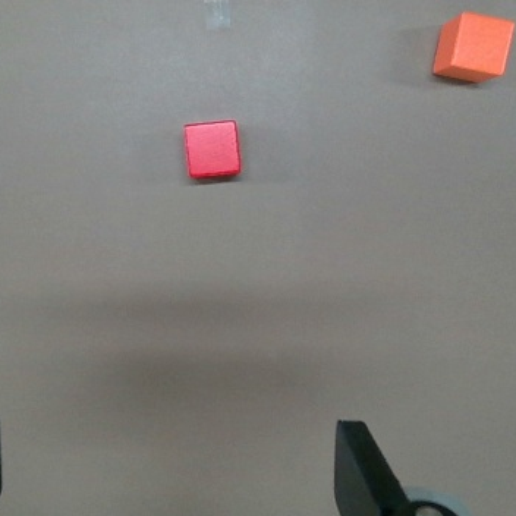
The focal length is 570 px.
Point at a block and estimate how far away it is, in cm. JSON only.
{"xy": [475, 41], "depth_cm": 51.7}
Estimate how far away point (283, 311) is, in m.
0.589
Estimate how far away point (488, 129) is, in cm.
56.6
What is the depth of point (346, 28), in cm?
55.9
